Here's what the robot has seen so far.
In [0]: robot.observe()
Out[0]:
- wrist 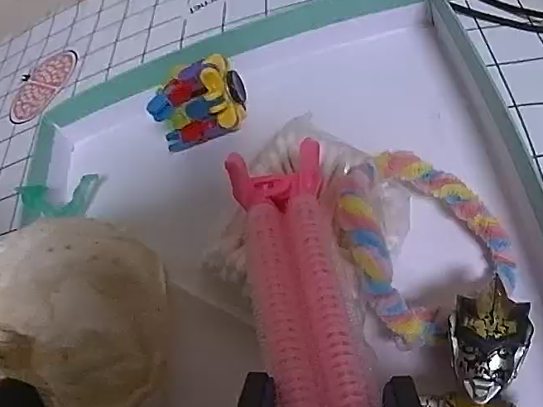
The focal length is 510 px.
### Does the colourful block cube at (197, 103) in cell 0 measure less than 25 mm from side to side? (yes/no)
No

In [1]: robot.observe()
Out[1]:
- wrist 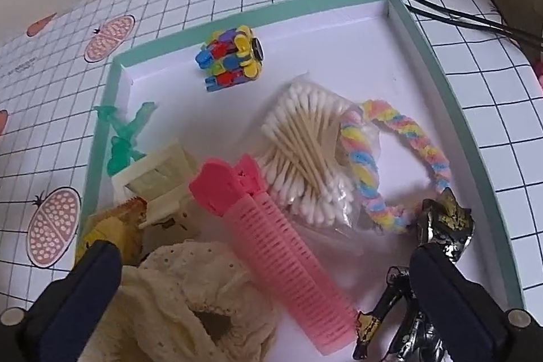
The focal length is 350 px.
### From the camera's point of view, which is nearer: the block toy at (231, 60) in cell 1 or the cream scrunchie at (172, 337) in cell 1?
The cream scrunchie

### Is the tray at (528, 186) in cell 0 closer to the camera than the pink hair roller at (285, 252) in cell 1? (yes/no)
No

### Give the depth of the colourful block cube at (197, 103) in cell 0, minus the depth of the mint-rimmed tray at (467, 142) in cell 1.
61 mm

